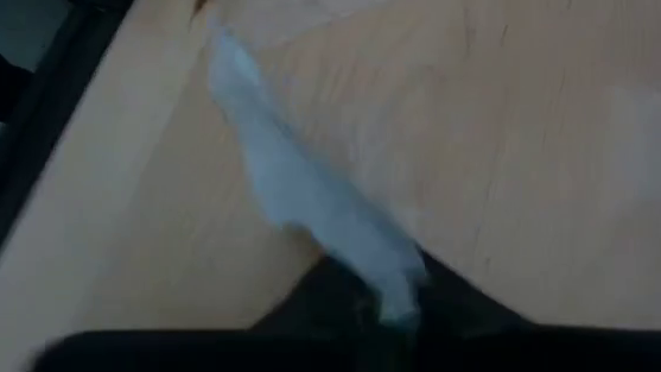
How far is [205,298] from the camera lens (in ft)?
0.265

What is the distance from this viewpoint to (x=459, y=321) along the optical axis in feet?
0.199

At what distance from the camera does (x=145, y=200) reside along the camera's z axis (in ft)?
0.274

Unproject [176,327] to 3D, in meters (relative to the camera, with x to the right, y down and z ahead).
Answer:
(-0.032, 0.029, 0.080)

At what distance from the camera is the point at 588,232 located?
3.20 inches

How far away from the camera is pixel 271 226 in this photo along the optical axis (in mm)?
84

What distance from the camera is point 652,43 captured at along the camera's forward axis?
0.086 m

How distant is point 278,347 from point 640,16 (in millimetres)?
107

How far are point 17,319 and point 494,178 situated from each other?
106mm

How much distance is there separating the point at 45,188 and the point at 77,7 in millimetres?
43

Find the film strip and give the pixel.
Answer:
[387,283]

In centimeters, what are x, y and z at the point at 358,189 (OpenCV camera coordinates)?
(0.6, 0.1, 8.5)

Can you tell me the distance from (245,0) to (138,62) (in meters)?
0.028

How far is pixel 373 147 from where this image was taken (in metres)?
0.084

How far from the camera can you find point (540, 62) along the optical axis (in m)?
0.086
